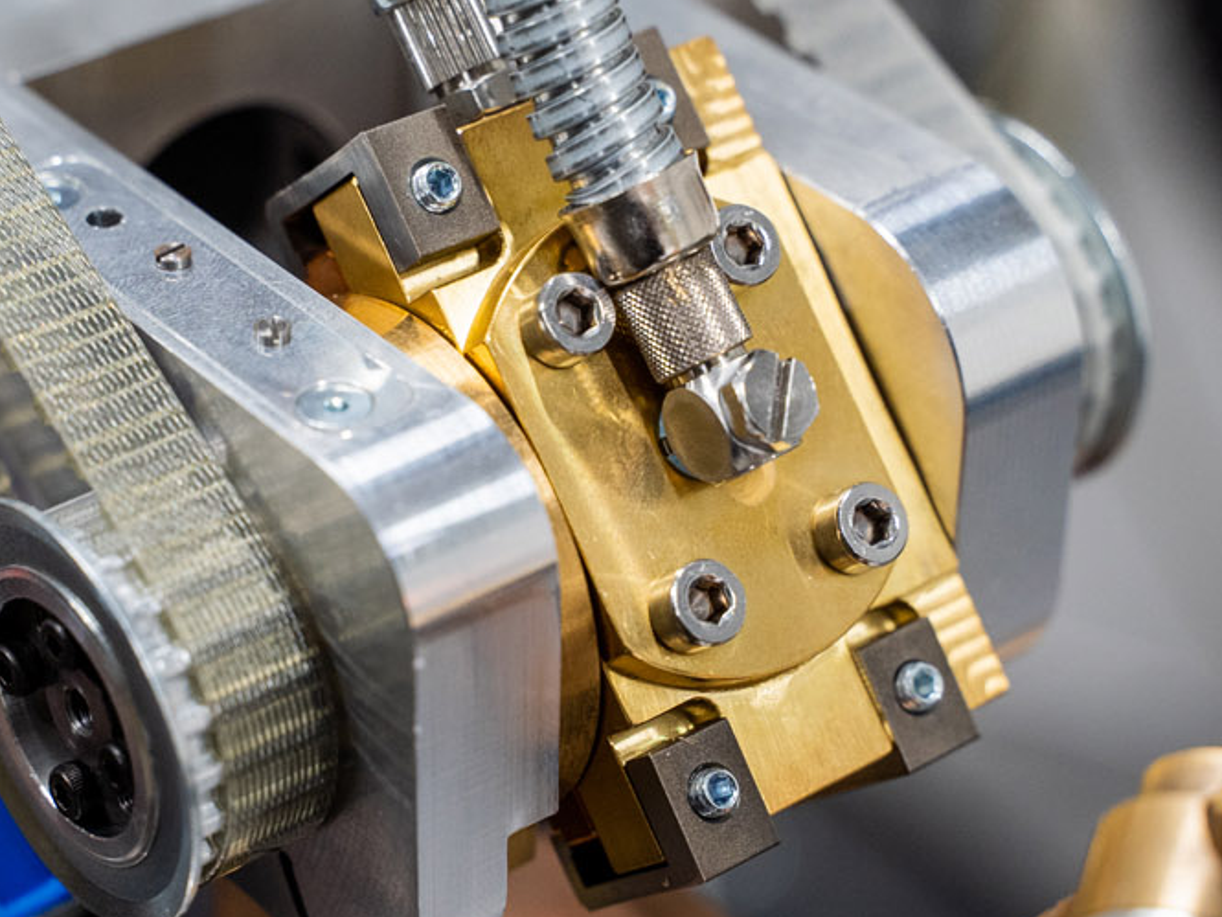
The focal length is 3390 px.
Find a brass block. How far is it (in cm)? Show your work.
Position in the image: (675, 519)
Edges: (526, 105), (824, 791)
Apparent span = √((824 − 526)² + (791 − 105)²) = 748 px
Real span ≈ 8.9 cm
Distance = focal length × real span / apparent span = 3390 × 8.9 / 748 = 40.3 cm
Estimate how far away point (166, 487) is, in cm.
37.5
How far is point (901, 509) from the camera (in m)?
0.407
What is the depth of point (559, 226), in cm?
40.0
